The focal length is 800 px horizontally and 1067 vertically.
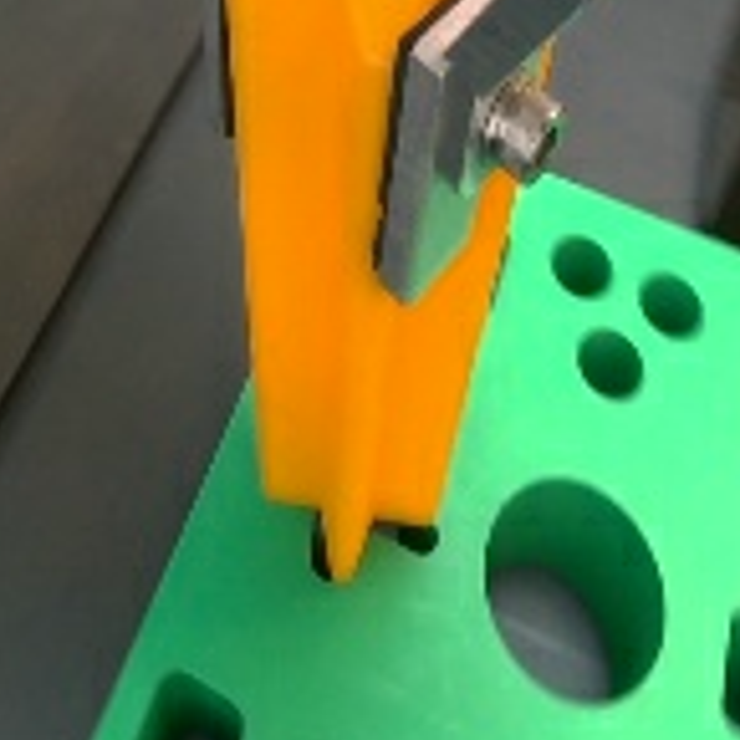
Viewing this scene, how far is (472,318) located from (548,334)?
4.71 inches

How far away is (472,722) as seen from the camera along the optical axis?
0.740ft

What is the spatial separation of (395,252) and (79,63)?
275 mm

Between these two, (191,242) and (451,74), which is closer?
(451,74)

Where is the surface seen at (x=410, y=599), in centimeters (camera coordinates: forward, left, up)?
(23.8, -1.1, -5.0)

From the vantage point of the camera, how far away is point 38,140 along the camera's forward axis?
32.7 centimetres

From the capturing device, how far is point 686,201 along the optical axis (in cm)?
37.9

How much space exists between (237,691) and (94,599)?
0.09 meters

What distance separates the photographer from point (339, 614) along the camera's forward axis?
0.23 meters

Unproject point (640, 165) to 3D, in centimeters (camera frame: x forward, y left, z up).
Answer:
(38.6, -12.6, 7.2)

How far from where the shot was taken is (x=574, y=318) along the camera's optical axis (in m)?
0.28

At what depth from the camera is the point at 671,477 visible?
0.26m

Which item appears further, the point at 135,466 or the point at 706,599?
the point at 135,466

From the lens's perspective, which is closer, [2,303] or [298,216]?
[298,216]

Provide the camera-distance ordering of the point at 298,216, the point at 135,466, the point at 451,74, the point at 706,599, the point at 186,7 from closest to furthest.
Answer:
the point at 451,74 → the point at 298,216 → the point at 706,599 → the point at 135,466 → the point at 186,7

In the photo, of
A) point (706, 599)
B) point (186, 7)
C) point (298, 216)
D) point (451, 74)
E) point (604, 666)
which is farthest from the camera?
point (186, 7)

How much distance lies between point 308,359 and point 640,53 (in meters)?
0.32

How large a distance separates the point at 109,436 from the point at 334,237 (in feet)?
0.63

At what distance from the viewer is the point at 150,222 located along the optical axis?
14.06 inches

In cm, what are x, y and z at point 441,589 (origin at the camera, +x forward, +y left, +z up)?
(24.1, -2.0, -4.8)

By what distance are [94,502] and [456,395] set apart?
0.17 meters

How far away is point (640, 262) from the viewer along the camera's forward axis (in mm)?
297

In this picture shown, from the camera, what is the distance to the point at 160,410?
31.6 cm
